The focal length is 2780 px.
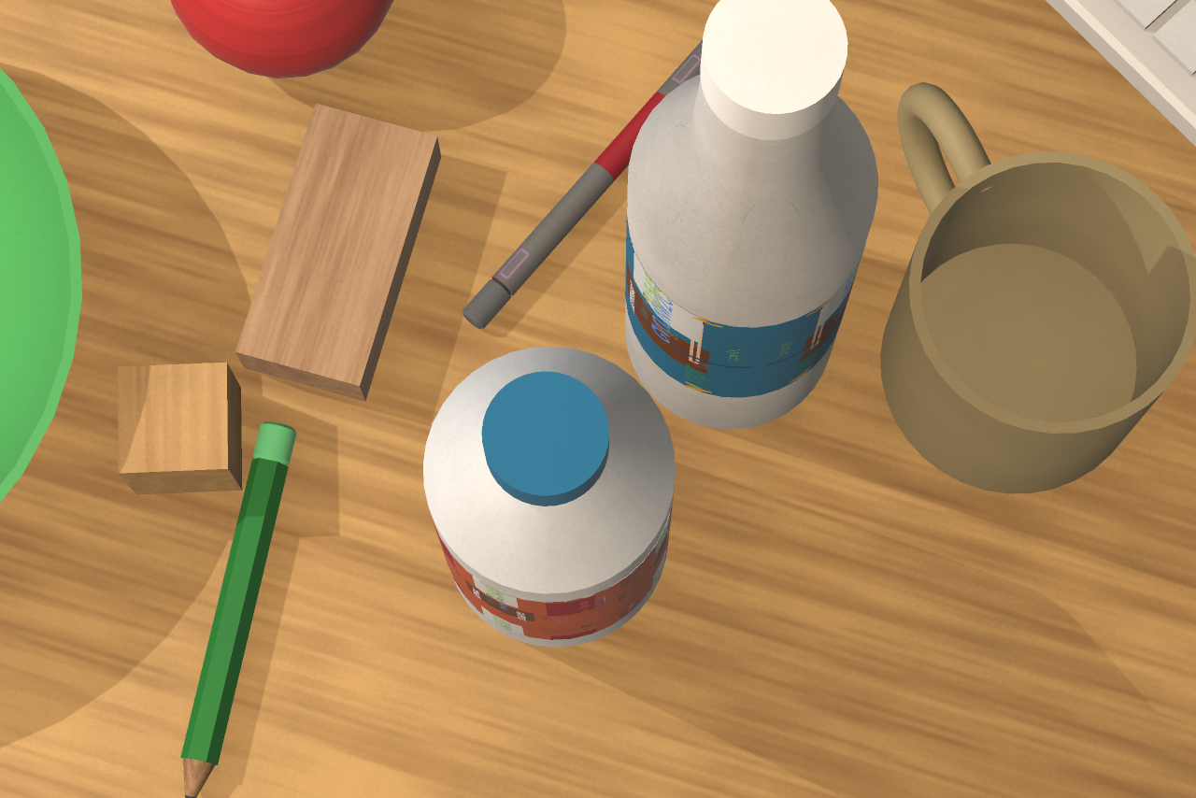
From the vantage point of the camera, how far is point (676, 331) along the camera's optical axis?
2.313ft

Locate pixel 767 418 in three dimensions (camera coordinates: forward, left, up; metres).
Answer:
(0.786, -0.048, -0.005)

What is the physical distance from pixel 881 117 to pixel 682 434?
112mm

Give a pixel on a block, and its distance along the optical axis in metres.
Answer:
[339, 252], 0.784 metres

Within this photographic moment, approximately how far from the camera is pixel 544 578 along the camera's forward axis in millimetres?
683

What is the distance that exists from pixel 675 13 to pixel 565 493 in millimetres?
219

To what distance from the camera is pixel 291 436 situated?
78.3 centimetres

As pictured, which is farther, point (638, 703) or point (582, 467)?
point (638, 703)

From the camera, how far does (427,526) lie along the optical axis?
2.577 ft

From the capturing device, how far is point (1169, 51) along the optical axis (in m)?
0.80

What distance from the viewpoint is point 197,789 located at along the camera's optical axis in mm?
762

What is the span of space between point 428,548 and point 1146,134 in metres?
0.24

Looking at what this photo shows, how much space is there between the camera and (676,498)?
2.582 ft

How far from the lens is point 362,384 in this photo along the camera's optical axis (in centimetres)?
77.9

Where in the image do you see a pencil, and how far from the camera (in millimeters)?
[236, 604], 771 millimeters

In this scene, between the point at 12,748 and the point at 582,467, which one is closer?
the point at 582,467

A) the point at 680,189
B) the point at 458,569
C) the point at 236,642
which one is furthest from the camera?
the point at 236,642

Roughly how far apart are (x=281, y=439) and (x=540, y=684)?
0.328ft

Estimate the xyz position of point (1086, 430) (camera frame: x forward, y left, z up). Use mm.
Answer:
(710, -125, -8)
